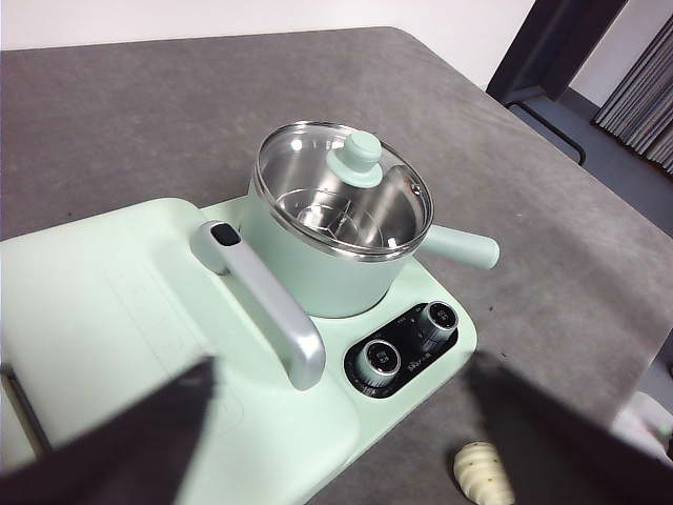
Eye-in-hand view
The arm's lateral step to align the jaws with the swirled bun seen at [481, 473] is 112 millimetres to the right.
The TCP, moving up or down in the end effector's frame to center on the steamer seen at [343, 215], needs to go 46 millimetres down.
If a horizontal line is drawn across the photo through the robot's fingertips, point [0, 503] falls below it.
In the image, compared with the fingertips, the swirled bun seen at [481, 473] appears lower.
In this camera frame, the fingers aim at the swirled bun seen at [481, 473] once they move down.
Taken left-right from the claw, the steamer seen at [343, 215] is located 2 millimetres to the left.
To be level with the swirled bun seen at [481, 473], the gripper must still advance 203 millimetres.
